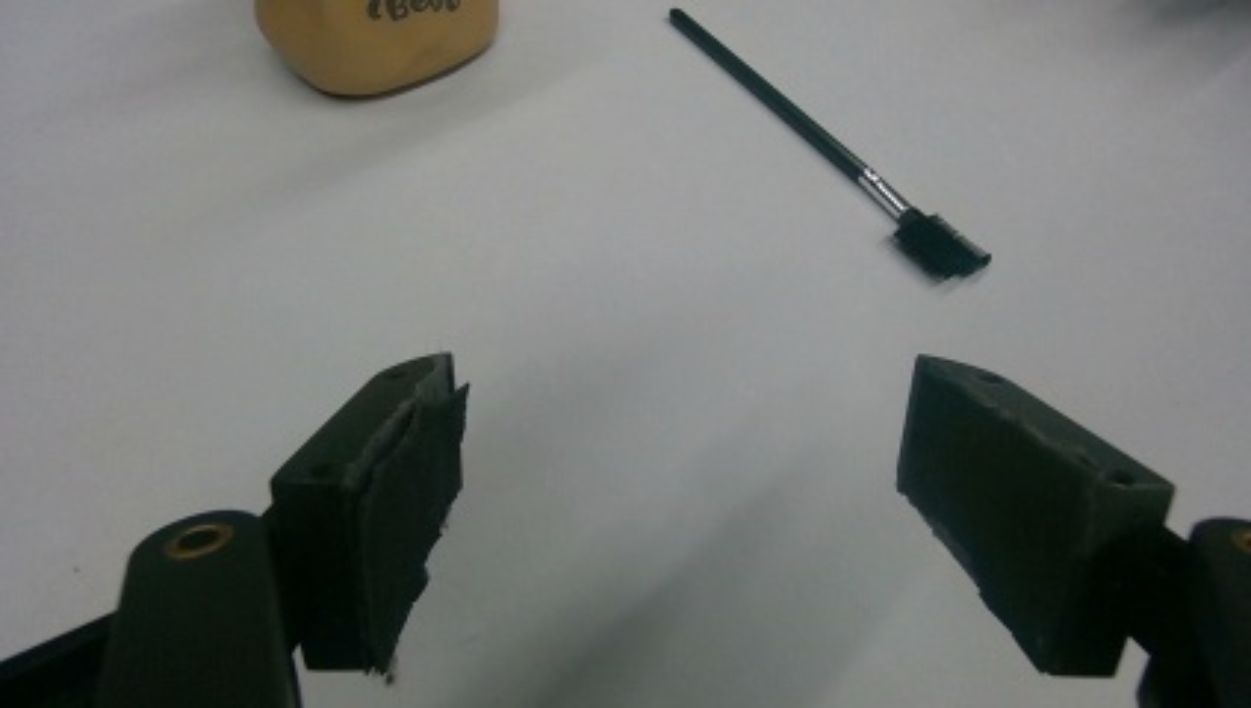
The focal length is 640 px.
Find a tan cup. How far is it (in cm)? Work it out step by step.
Position in the image: (361, 48)
Edges: (275, 48), (485, 48)
Span in pixels = 485 − 275 = 210 px
Real span ≈ 7.1 cm
Depth = focal length × real span ÷ span in pixels = 640 × 7.1 ÷ 210 = 21.6 cm
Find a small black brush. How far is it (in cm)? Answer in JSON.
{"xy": [930, 243], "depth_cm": 20.4}
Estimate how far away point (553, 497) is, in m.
0.151
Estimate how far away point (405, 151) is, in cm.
21.5
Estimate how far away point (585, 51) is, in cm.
25.6
